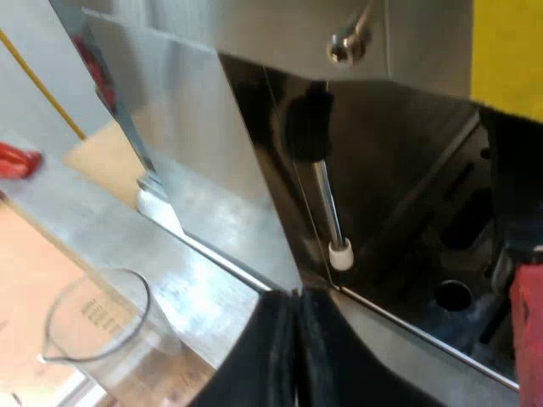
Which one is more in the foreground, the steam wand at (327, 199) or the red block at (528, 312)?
The red block.
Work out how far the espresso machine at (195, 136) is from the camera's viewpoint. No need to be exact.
24 cm.
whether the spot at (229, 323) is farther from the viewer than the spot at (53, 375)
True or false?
False.
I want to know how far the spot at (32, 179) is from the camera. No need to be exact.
44 cm.
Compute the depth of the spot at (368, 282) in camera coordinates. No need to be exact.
29 cm.
